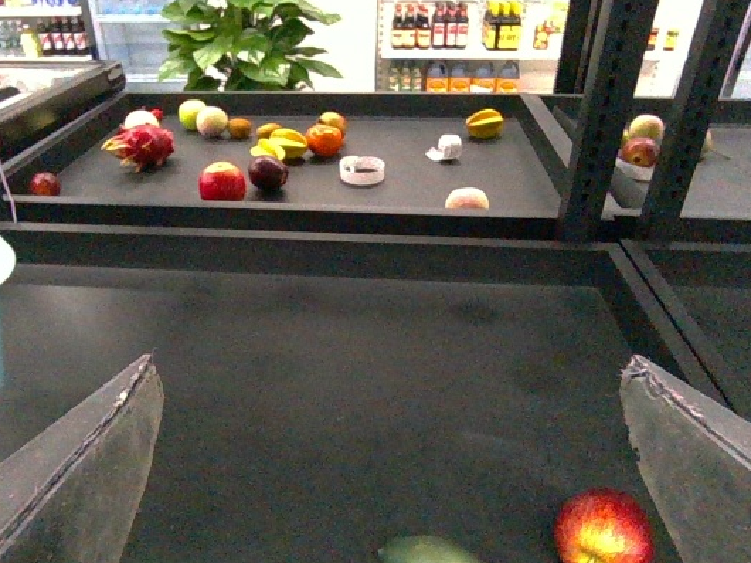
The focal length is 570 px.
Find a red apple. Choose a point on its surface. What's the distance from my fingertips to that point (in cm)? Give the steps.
Where the fingertips would meet: at (376, 369), depth ≈ 10.0 cm
Red apple: at (223, 182), depth ≈ 109.9 cm
Forward = object depth − fingertip depth = 109.9 − 10.0 = 99.9 cm
Right of the fingertips ≈ -22.0 cm
Down from the fingertips ≈ -13.9 cm
Distance = √(forward² + right² + down²) = √(99.9² + (-22.0)² + (-13.9)²) = 103.2 cm
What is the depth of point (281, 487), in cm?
58.5
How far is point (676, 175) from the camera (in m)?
0.829
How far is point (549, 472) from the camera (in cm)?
58.9
